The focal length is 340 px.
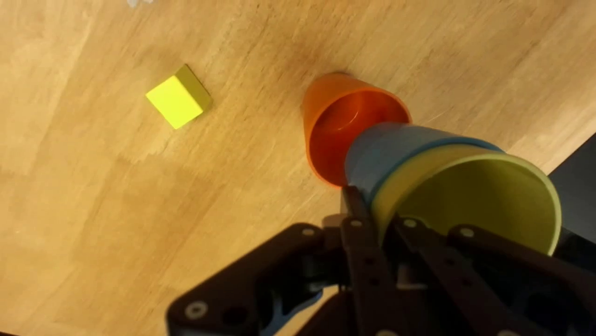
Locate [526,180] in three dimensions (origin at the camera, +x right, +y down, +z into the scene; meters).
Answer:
(0.101, 0.005, 0.152)

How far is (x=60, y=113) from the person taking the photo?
11.02 inches

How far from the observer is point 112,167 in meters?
0.310

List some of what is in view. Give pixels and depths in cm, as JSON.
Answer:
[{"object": "light-blue cup", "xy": [386, 145], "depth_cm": 17.1}, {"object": "yellow cup", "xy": [484, 201], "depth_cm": 17.9}, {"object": "yellow cube", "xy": [176, 100], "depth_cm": 26.0}]

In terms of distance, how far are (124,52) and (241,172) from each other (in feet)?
0.458

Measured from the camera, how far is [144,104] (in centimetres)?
28.6

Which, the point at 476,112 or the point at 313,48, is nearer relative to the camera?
the point at 313,48

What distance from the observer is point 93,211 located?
0.329 m

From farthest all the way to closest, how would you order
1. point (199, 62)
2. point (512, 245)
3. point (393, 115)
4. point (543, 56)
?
point (543, 56), point (199, 62), point (393, 115), point (512, 245)

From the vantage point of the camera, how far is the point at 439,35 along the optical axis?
293 millimetres

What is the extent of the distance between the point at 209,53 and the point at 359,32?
12.3cm

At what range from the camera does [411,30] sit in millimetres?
287

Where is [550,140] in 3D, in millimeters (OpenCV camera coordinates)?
(268, -31, 365)

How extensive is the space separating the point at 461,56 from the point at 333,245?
25.8cm

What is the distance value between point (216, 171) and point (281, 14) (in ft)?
0.495

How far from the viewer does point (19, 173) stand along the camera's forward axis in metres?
0.300

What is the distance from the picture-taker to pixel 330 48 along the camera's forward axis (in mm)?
285

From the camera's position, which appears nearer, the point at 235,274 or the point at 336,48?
the point at 235,274
